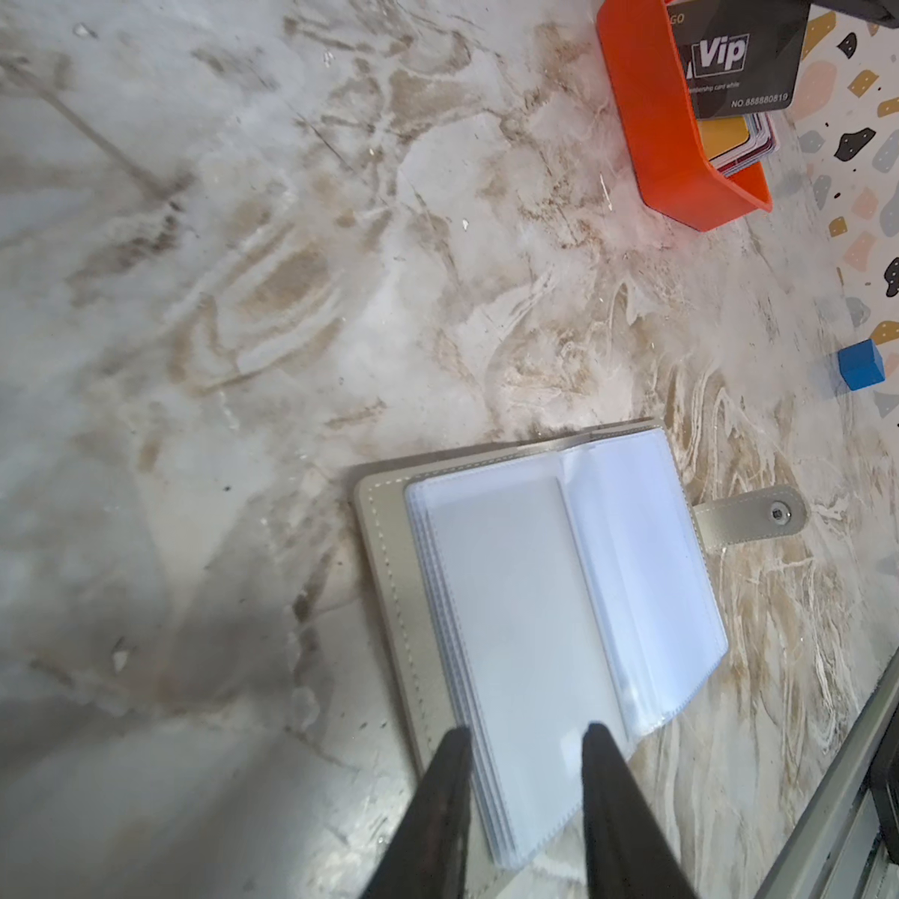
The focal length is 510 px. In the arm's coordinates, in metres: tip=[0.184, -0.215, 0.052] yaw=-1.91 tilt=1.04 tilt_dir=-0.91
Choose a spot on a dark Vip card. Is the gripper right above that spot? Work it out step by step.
Dark Vip card: pixel (737, 39)
Going straight down, the gripper lands at: (397, 743)
Offset right in the image ~ 0.127 m
Offset up in the image ~ 0.298 m
Image right, in the arm's axes = (cos(yaw), sin(yaw)) = (cos(-1.91), sin(-1.91)) = (-0.333, -0.943)
Image up, in the arm's axes = (-sin(yaw), cos(yaw)) = (0.943, -0.333)
Move = offset right * image right + offset up * image up = 0.127 * (-0.333, -0.943) + 0.298 * (0.943, -0.333) = (0.239, -0.219) m
Target = tip + move = (0.184, -0.215) + (0.239, -0.219) = (0.423, -0.434) m
Distance to move = sqrt(0.239**2 + (-0.219)**2) = 0.324 m
Lined up (within 0.02 m)? 0.324 >= 0.02, so no
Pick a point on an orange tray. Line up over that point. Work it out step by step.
Orange tray: pixel (687, 192)
Going straight down, the gripper lands at: (397, 743)
Offset right in the image ~ 0.138 m
Offset up in the image ~ 0.244 m
Image right, in the arm's axes = (cos(yaw), sin(yaw)) = (cos(-1.91), sin(-1.91)) = (-0.333, -0.943)
Image up, in the arm's axes = (-sin(yaw), cos(yaw)) = (0.943, -0.333)
Move = offset right * image right + offset up * image up = 0.138 * (-0.333, -0.943) + 0.244 * (0.943, -0.333) = (0.184, -0.211) m
Target = tip + move = (0.184, -0.215) + (0.184, -0.211) = (0.368, -0.426) m
Distance to move = sqrt(0.184**2 + (-0.211)**2) = 0.280 m
Already lined up (within 0.02 m)? 0.280 >= 0.02, so no
